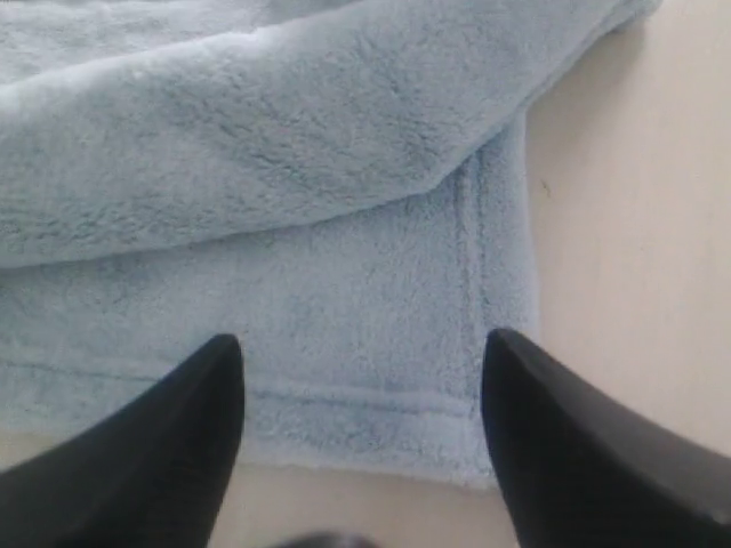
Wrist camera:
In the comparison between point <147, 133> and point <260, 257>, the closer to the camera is point <147, 133>.
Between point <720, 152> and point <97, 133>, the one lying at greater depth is point <720, 152>.
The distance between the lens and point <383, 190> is 15.8cm.
